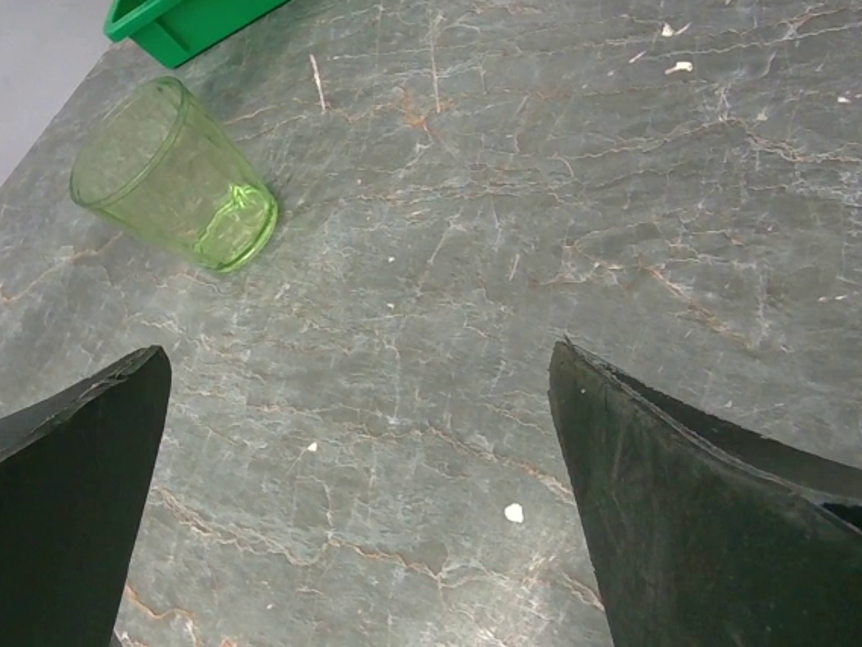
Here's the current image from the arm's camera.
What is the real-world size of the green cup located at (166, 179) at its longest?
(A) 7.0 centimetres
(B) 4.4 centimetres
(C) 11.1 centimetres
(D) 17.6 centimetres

C

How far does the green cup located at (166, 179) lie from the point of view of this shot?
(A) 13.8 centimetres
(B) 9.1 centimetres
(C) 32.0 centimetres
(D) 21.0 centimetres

C

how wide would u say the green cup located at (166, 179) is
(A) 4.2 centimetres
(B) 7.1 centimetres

B

